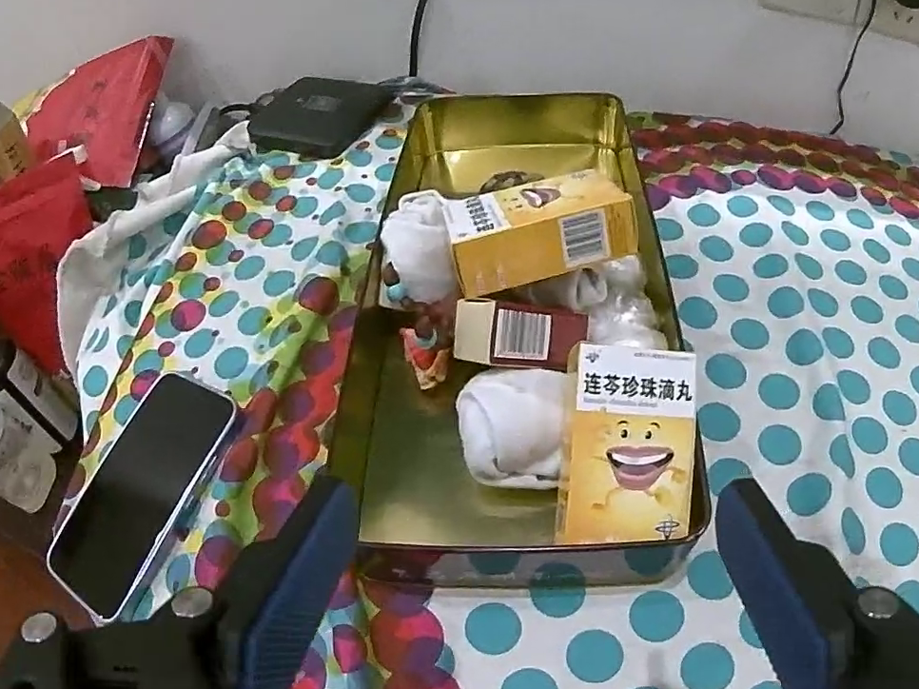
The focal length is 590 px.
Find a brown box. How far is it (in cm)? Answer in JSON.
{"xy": [494, 332], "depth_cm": 25.7}
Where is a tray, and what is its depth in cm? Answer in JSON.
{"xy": [430, 526], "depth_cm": 25.9}
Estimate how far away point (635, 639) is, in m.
0.224
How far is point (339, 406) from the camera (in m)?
0.243
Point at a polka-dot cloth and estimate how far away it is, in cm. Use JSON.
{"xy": [916, 376], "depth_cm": 30.6}
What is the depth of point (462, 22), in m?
0.466
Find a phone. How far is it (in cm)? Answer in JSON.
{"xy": [145, 487], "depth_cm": 25.7}
